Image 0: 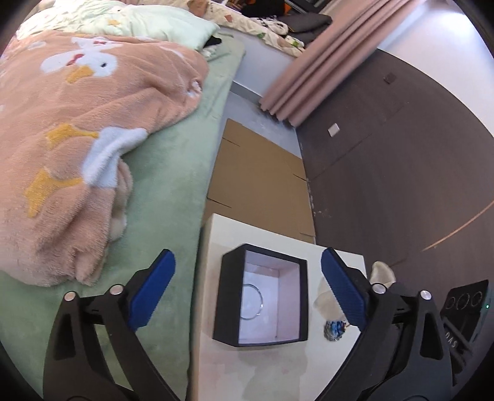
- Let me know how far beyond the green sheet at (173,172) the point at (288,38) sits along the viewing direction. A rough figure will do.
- 84 centimetres
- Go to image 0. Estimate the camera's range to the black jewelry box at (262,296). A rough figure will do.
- 25 centimetres
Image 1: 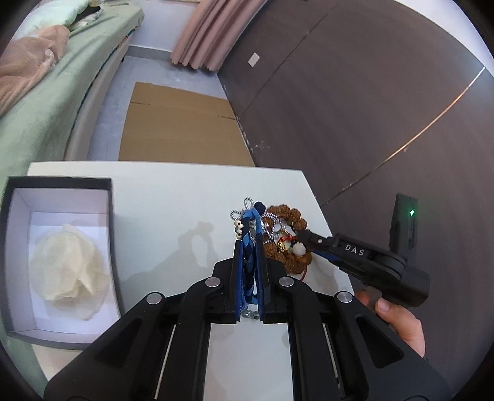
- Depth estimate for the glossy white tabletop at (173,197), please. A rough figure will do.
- 20 centimetres
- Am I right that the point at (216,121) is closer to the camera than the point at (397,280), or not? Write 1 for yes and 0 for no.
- 0
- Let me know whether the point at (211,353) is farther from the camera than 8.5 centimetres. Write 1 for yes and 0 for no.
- 1
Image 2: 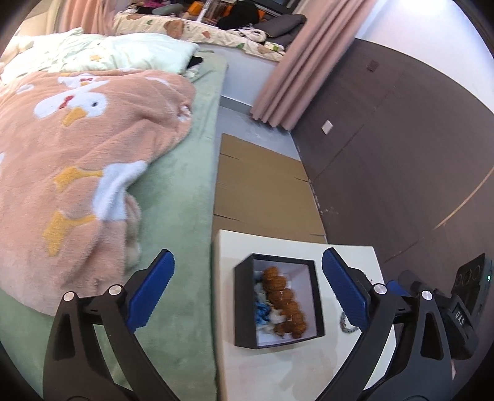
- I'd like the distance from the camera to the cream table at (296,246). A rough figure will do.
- 34 centimetres
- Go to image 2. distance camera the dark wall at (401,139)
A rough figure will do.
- 70 centimetres
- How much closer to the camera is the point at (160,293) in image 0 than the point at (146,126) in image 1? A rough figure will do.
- 70 centimetres
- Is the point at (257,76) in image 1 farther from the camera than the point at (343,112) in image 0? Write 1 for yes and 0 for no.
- 0
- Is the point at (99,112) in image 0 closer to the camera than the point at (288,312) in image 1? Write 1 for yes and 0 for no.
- 0
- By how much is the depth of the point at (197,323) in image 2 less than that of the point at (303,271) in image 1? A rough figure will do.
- 5 centimetres
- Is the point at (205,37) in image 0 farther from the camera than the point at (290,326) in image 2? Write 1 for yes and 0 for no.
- 1
